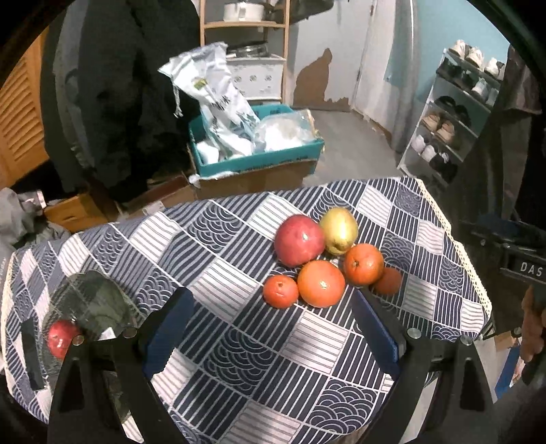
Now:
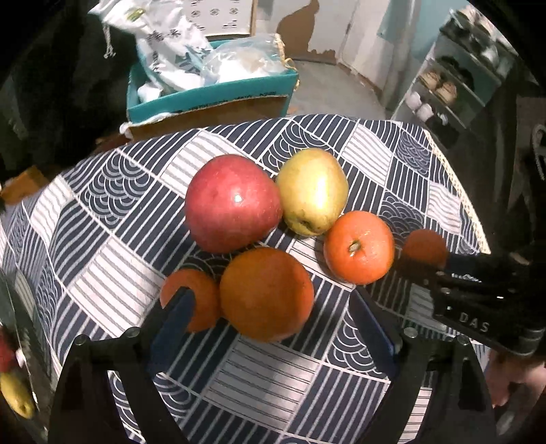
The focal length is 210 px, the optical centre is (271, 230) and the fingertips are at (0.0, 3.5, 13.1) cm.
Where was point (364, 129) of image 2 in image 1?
[372, 188]
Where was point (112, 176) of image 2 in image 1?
[211, 219]
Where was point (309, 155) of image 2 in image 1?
[337, 211]
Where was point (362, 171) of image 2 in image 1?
[370, 219]
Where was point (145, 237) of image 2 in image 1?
[243, 259]
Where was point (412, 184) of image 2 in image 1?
[405, 223]
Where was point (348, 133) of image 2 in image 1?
[361, 193]
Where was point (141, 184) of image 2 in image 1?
[235, 226]
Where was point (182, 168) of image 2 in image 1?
[262, 218]
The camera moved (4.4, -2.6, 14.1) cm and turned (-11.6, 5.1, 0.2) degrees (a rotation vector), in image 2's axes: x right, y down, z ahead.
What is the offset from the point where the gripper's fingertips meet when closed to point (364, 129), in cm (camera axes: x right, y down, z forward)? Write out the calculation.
Match in image 1: (372, 188)
Lens distortion: too large to triangulate
Depth by eye: about 25.0 cm
Right of the camera: about 13.2 cm
Down from the camera: about -14.2 cm
From the fingertips = (right, down, depth) - fingertips = (13.2, -14.2, 25.0) - (0.0, 3.5, 13.1) = (13.2, -17.7, 11.9) cm
Between the fingers? no
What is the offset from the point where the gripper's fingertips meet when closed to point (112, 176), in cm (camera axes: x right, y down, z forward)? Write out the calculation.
Match in image 1: (211, 219)
Lens distortion: too large to triangulate
Depth by eye: about 17.1 cm
Right of the camera: about -17.0 cm
Down from the camera: about -5.7 cm
From the fingertips = (right, down, depth) - fingertips = (-17.0, -5.7, 17.1) - (0.0, 3.5, 13.1) = (-17.0, -9.2, 4.0) cm
Between the fingers? no
